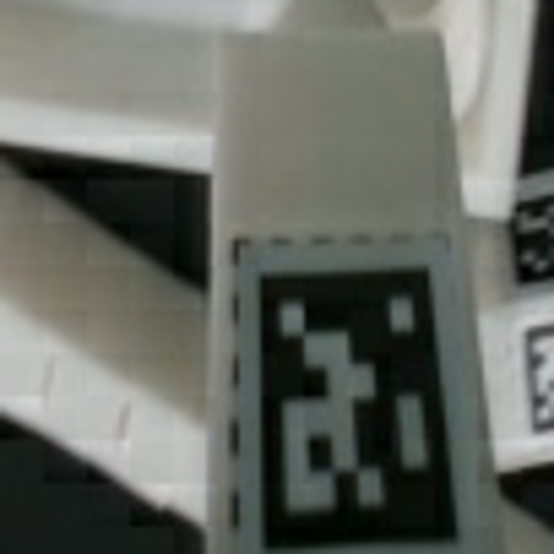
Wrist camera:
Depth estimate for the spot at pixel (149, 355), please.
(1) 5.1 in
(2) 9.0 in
2

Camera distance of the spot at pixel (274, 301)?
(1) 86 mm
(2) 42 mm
1

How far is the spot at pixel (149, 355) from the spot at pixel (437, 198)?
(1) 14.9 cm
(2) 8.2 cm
1

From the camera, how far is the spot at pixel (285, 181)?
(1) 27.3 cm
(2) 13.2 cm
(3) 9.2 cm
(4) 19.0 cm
3

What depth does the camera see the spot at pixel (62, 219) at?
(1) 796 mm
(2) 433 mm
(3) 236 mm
3

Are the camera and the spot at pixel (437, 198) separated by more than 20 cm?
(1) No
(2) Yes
1

